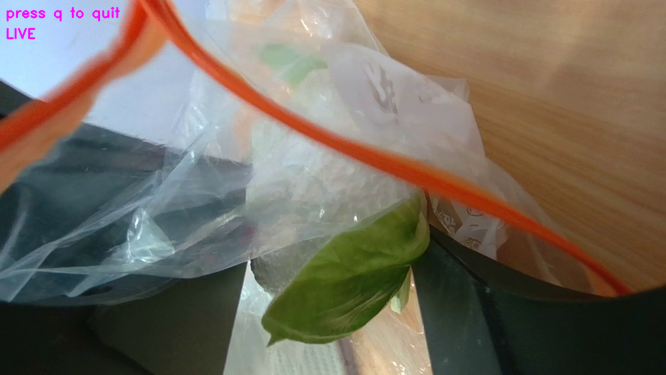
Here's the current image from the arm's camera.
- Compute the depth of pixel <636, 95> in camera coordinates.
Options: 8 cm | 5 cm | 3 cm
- 8 cm
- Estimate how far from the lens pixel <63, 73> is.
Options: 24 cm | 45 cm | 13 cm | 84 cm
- 45 cm
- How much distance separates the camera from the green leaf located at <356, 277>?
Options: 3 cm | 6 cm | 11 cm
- 11 cm
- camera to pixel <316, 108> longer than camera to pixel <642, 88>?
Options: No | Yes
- Yes
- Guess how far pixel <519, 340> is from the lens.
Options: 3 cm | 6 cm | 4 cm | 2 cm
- 6 cm
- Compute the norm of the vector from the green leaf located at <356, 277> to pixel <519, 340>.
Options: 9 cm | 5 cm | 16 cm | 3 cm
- 5 cm
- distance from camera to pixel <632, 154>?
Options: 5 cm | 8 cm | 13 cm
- 8 cm
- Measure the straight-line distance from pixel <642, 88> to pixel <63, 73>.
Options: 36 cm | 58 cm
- 58 cm
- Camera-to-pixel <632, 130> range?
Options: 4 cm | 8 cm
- 8 cm
